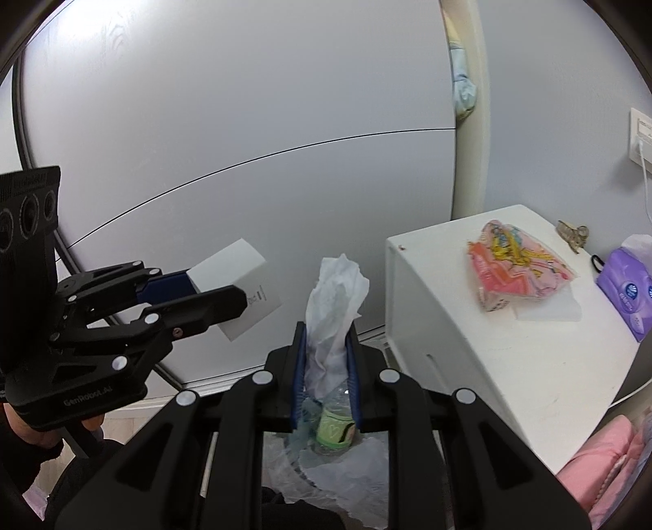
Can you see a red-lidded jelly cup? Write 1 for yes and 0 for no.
0
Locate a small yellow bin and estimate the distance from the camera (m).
I don't see the small yellow bin anywhere in the frame.
Where in the image can you see a pink printed wrapper?
[517, 265]
Find the distance between the spot at [172, 183] and the white bedside cabinet located at [509, 358]. Use a full sentence.
Going straight from the spot at [172, 183] to the white bedside cabinet located at [509, 358] covers 0.518 m.
I want the depth gap: how far behind the crumpled white tissue located at [336, 310] is the spot at [182, 292]? Use a full sentence.
The front-to-back separation from the crumpled white tissue located at [336, 310] back to the spot at [182, 292] is 0.024 m.
